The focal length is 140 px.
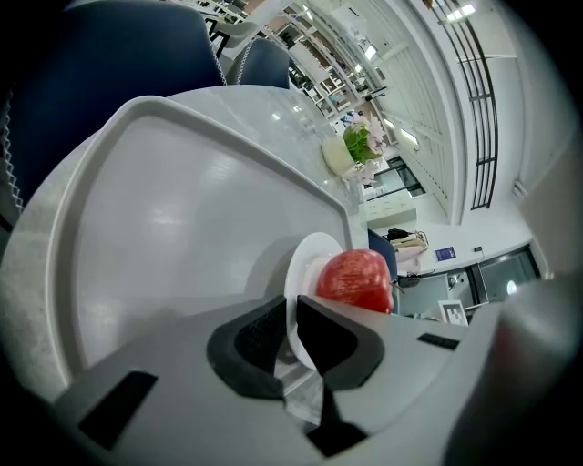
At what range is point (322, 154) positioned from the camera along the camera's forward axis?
0.394 m

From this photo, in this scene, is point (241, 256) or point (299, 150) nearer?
point (241, 256)

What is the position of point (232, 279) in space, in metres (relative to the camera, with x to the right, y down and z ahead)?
(-0.049, 0.041, 0.106)

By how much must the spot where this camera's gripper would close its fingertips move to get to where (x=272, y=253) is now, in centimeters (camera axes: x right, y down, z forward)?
(-2.8, -2.9, 3.5)

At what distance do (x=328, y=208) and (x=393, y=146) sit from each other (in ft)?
25.278

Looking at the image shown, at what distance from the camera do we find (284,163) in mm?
168

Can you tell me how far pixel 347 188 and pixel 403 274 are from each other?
9.557 feet

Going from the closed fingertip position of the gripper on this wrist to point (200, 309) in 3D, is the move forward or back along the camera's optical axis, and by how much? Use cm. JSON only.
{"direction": "back", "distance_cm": 3.0}

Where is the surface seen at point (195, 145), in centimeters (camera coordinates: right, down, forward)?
(-9.0, -8.1, 10.2)

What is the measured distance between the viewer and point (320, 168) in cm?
34.6

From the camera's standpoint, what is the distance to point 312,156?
0.331 m

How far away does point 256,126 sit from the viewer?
0.195 metres

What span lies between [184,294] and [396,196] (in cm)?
494.1

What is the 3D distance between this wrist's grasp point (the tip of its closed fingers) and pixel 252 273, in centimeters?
4.7

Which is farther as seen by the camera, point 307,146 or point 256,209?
point 307,146

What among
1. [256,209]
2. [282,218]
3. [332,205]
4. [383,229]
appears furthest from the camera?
[383,229]

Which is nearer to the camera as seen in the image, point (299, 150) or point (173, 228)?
point (173, 228)

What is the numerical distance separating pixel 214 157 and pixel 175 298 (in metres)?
0.125

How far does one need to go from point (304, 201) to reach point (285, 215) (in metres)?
0.055

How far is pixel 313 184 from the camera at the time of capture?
21.5cm

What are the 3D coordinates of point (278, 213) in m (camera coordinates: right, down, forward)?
(-0.016, -0.021, 0.165)

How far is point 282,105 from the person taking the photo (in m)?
0.296

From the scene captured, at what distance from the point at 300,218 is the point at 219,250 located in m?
0.120

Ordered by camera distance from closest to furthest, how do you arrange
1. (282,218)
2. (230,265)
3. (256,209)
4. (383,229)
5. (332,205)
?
1. (230,265)
2. (256,209)
3. (282,218)
4. (332,205)
5. (383,229)

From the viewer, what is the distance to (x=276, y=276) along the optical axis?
0.460 ft

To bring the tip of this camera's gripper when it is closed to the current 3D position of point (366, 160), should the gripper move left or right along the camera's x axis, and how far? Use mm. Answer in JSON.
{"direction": "right", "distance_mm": 209}

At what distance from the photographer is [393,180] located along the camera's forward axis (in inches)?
176.98
